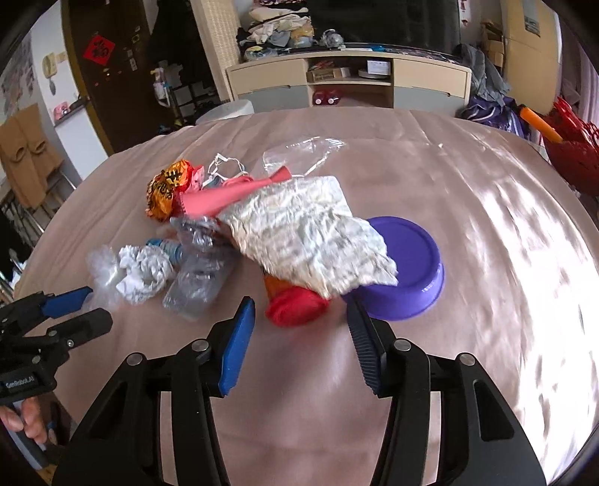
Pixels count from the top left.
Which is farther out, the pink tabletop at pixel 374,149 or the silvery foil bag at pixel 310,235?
pink tabletop

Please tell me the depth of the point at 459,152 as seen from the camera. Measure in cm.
21.7

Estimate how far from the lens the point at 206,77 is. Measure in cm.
131.6

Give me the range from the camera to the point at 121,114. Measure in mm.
1332

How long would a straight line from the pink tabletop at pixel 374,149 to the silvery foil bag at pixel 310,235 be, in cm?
17.0

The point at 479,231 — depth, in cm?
14.2

